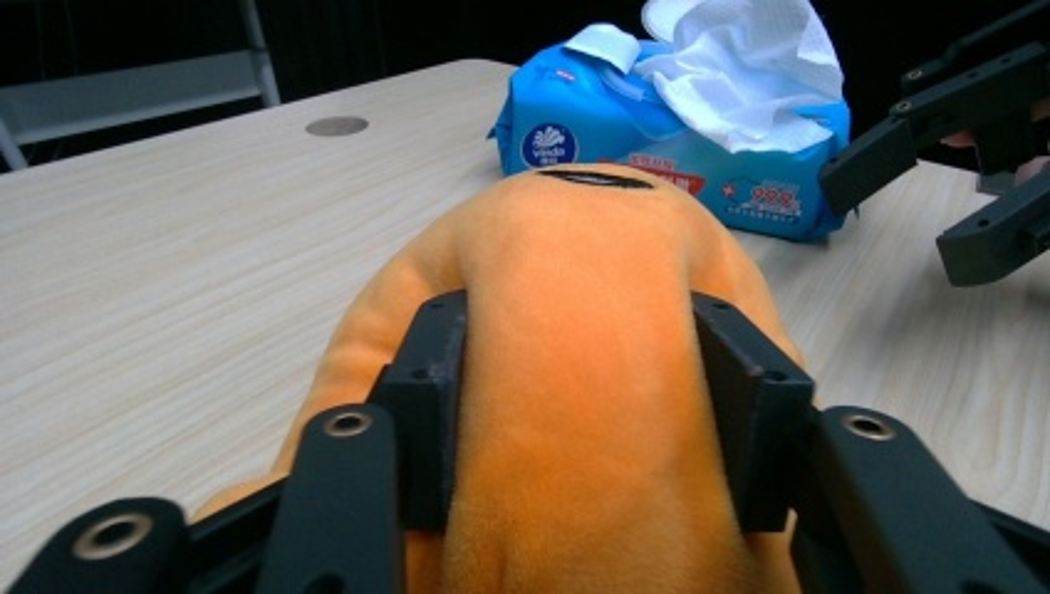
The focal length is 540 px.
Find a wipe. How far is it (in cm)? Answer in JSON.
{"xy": [749, 68], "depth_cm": 30.0}
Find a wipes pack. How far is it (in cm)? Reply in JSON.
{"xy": [588, 115], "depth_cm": 30.8}
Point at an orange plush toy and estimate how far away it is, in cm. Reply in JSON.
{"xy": [578, 251], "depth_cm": 9.8}
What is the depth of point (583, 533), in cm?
7.3
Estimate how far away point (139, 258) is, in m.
0.28
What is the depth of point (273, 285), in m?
0.26
